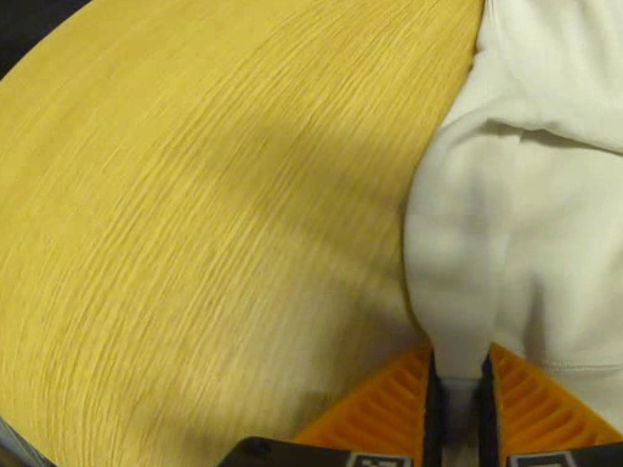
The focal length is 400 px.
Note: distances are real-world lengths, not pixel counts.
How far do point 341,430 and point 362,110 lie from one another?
0.161 meters

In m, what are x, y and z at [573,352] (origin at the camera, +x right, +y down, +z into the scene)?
(0.095, 0.057, 0.118)

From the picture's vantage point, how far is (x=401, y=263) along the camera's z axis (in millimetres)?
154

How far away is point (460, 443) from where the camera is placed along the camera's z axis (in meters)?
0.116

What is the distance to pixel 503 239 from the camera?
0.140 m

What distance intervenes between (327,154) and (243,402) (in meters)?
0.127

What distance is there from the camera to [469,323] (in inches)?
5.21

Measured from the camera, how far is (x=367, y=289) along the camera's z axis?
152mm

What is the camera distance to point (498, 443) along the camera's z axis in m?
0.078

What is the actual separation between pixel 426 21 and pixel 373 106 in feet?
0.311

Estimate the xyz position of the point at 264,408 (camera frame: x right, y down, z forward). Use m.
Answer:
(-0.025, 0.075, 0.138)

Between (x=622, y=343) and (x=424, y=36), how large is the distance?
22.3cm

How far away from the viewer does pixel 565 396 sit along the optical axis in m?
0.090

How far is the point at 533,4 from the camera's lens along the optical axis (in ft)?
0.622

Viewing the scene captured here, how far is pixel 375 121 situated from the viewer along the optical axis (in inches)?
7.21

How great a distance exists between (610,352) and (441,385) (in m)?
0.071

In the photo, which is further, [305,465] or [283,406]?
[283,406]

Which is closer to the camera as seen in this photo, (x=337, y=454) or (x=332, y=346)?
(x=337, y=454)

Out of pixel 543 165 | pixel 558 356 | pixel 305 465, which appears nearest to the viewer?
pixel 305 465

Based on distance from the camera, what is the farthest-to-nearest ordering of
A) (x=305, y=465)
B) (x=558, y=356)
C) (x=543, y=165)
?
(x=543, y=165)
(x=558, y=356)
(x=305, y=465)

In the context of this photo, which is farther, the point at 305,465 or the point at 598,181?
the point at 598,181

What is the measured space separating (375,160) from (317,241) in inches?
2.01

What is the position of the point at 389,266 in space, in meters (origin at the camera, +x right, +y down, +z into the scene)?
(0.031, 0.015, 0.155)
